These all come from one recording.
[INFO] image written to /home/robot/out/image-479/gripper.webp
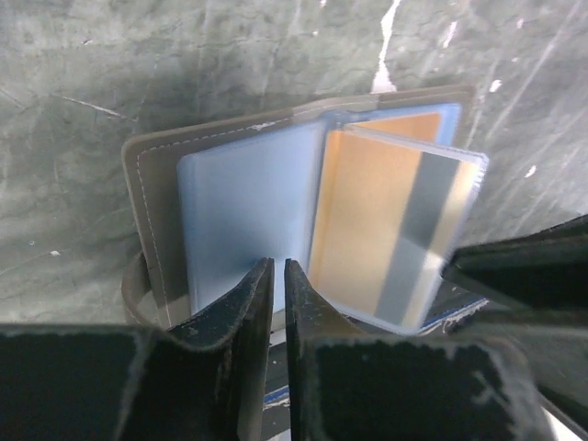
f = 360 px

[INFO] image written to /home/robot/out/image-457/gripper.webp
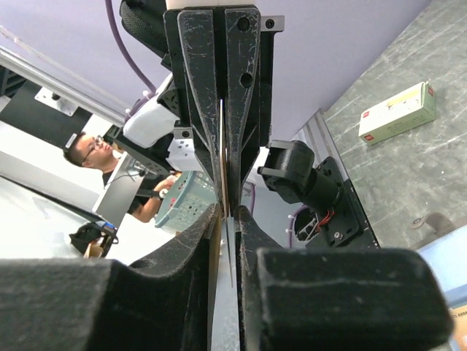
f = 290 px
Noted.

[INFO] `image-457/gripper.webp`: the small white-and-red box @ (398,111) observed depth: 0.439 meters
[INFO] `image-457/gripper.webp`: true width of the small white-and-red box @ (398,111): 0.059 meters
